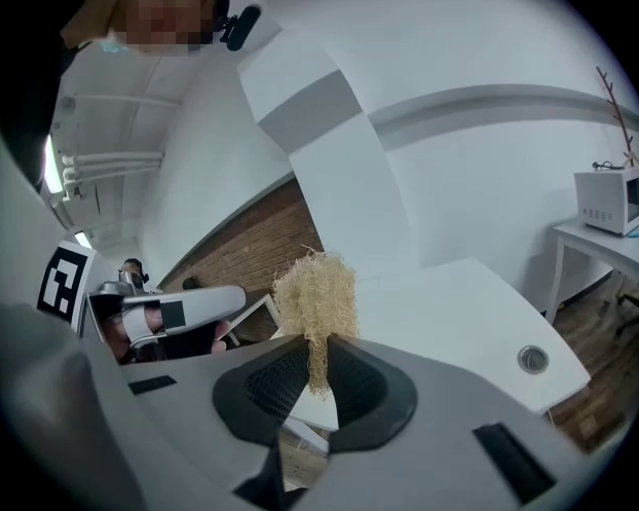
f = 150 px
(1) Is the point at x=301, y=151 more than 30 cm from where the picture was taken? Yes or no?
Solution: yes
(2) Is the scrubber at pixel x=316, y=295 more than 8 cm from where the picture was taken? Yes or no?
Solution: yes
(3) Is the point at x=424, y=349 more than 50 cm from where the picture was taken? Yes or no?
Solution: no
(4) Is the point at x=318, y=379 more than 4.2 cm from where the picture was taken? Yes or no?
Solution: yes
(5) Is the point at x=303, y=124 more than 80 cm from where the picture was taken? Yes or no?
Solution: no
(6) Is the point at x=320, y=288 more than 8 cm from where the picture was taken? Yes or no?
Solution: yes
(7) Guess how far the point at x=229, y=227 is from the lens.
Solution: roughly 123.3 cm
